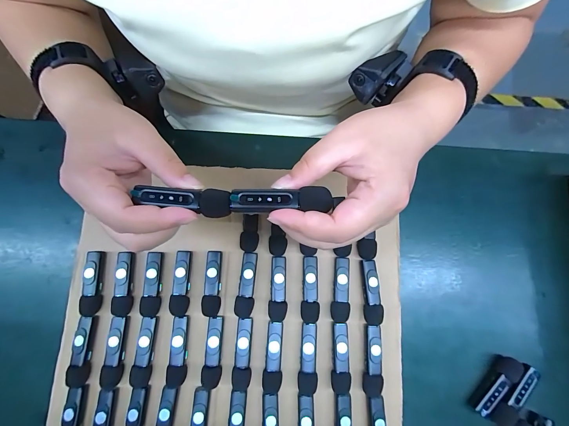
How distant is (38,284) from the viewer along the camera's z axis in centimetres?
30.0

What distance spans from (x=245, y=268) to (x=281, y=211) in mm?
133

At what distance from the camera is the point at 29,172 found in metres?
0.318

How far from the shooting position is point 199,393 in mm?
271

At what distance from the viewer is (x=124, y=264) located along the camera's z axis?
11.41 inches

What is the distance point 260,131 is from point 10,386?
1.265 feet

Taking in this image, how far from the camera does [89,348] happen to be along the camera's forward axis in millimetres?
278

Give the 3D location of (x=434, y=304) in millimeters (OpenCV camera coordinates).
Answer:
(163, 99, 302)

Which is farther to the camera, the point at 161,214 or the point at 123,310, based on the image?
the point at 123,310

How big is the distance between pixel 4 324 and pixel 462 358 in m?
0.478

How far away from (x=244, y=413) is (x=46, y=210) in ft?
1.006

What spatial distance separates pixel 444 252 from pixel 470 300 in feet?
0.185

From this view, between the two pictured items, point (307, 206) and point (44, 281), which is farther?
point (44, 281)

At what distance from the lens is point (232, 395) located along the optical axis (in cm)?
27.0

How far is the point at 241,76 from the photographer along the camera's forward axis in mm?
244

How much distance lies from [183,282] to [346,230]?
7.73 inches

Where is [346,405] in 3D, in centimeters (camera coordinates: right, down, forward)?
(5.9, 18.4, 26.5)

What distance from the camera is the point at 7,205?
0.314m

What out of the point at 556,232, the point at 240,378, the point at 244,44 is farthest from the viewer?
the point at 556,232

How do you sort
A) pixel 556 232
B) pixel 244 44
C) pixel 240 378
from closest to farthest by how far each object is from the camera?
pixel 244 44, pixel 240 378, pixel 556 232

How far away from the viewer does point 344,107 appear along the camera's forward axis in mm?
341

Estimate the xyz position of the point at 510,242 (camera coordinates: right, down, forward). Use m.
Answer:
(0.256, 0.034, 0.315)
